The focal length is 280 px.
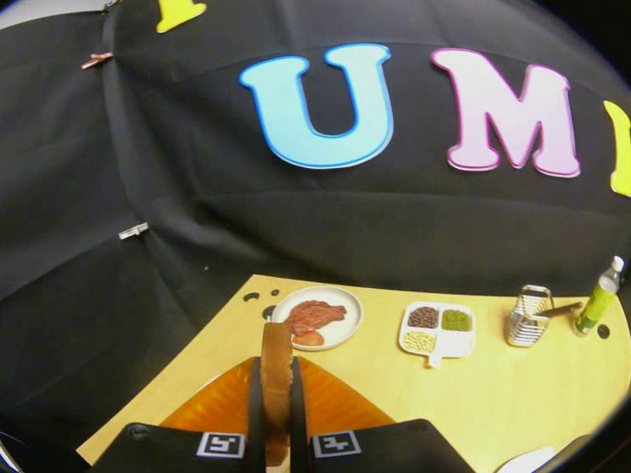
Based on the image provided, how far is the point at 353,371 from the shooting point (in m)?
0.448

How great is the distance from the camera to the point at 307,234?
27.41 inches

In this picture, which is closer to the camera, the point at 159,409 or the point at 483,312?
the point at 159,409

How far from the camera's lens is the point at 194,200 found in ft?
2.442

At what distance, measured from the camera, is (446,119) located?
0.469 m

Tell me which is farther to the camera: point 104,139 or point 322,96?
point 104,139

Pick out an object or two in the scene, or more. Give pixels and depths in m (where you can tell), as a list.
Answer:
- round white plate [353, 314]: 0.578 m
- white cap [618, 263]
- pale wooden worktop [492, 392]
- white divided dish [440, 347]: 0.451 m
- small wire rack [528, 319]

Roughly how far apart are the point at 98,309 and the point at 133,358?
231 mm

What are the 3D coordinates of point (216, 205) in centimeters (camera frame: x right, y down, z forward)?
(-27.3, -10.1, 73.3)

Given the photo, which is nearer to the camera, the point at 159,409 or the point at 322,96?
the point at 159,409

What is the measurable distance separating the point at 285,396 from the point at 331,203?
0.564 m

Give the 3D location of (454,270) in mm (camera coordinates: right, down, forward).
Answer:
(347, 90, 619)

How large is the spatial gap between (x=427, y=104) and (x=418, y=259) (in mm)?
403

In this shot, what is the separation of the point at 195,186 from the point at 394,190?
528mm

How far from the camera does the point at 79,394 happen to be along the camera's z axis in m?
0.447

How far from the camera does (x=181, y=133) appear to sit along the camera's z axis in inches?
25.21

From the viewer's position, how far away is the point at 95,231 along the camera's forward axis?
0.585 m

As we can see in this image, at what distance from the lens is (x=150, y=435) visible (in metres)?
0.051
